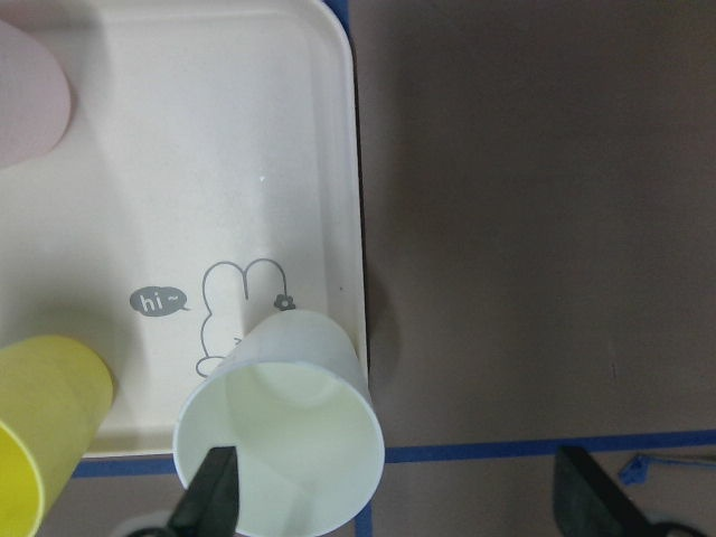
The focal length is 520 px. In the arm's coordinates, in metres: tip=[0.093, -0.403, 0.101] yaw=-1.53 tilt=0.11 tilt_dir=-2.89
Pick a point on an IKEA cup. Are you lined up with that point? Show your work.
IKEA cup: at (286, 399)
Where the gripper would land: (380, 332)
Offset right in the picture ≈ -0.052 m
Offset up in the picture ≈ -0.037 m
Picture right, in the arm's axes = (cos(yaw), sin(yaw)) = (cos(-1.53), sin(-1.53)) = (0.041, -0.999)
Picture up, in the arm's axes = (-sin(yaw), cos(yaw)) = (0.999, 0.041)
Move = offset right × picture right + offset up × picture up = -0.052 × (0.041, -0.999) + (-0.037) × (0.999, 0.041) = (-0.039, 0.050) m
New position = tip + move = (0.093, -0.403) + (-0.039, 0.050) = (0.054, -0.353) m
Length of the move = √((-0.039)² + 0.050²) = 0.063 m
Lined up (within 0.02 m)? 0.063 ≥ 0.02, so no
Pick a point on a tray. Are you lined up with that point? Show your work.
Tray: at (190, 212)
Where the gripper would land: (380, 332)
Offset right in the picture ≈ -0.091 m
Offset up in the picture ≈ 0.066 m
Picture right, in the arm's axes = (cos(yaw), sin(yaw)) = (cos(-1.53), sin(-1.53)) = (0.041, -0.999)
Picture up, in the arm's axes = (-sin(yaw), cos(yaw)) = (0.999, 0.041)
Move = offset right × picture right + offset up × picture up = -0.091 × (0.041, -0.999) + 0.066 × (0.999, 0.041) = (0.062, 0.094) m
New position = tip + move = (0.093, -0.403) + (0.062, 0.094) = (0.155, -0.309) m
Length of the move = √(0.062² + 0.094²) = 0.113 m
Lined up (within 0.02 m)? 0.113 ≥ 0.02, so no
